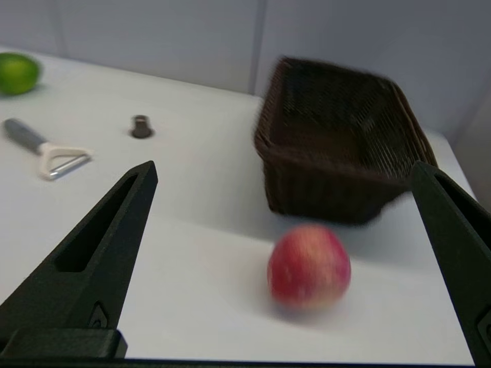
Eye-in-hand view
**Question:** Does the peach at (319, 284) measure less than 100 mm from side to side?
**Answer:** Yes

